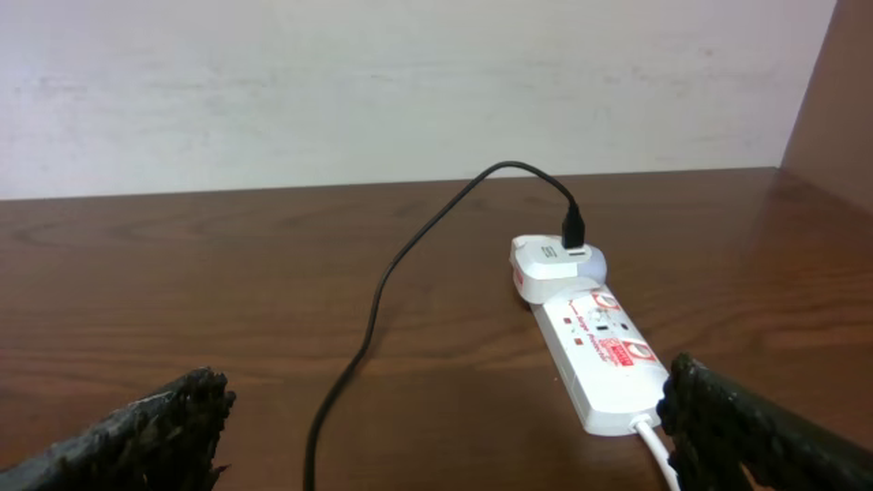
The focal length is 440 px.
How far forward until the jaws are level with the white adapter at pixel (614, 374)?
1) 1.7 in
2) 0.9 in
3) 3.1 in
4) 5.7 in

4

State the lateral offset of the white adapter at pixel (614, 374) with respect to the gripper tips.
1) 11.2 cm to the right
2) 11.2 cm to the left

1

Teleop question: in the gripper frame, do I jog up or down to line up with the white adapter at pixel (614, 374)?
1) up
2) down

2

